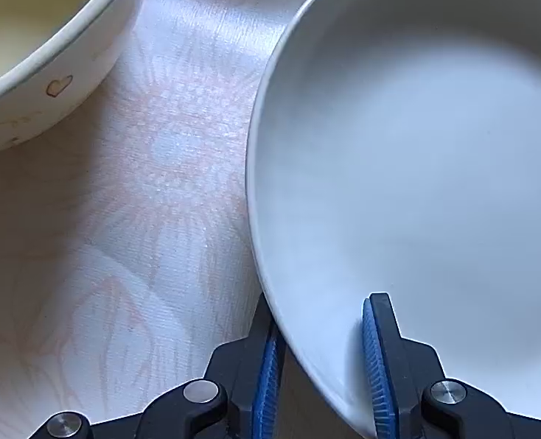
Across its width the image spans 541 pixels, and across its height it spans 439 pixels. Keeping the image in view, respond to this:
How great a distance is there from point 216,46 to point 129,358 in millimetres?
98

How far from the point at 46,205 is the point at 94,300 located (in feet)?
0.10

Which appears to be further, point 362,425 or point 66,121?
point 66,121

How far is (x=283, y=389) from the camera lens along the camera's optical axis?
0.12m

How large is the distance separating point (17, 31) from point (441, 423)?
161 mm

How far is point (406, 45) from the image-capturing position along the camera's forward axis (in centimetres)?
13.6

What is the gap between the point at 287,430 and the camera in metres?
0.12

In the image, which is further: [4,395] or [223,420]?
[4,395]

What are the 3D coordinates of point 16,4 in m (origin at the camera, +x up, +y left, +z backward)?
(0.071, 0.089, -0.125)

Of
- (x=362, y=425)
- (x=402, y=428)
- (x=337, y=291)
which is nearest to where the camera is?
(x=402, y=428)

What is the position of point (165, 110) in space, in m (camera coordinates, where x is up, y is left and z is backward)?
(0.032, 0.032, -0.132)

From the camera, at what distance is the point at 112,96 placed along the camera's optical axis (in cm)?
13.0

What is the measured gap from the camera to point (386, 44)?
0.435 ft

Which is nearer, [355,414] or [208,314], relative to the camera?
[355,414]

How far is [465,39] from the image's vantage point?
142 mm

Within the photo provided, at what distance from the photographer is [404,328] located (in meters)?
0.13

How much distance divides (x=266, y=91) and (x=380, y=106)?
48 millimetres

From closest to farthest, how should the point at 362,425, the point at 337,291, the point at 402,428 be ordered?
1. the point at 402,428
2. the point at 362,425
3. the point at 337,291

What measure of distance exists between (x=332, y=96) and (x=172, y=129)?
0.157 feet

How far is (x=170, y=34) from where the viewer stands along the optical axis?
0.443 feet

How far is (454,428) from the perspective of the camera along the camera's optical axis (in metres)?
0.07

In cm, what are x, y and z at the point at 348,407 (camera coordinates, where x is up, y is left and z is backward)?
(-4.4, -1.7, -9.7)

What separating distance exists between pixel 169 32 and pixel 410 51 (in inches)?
3.11
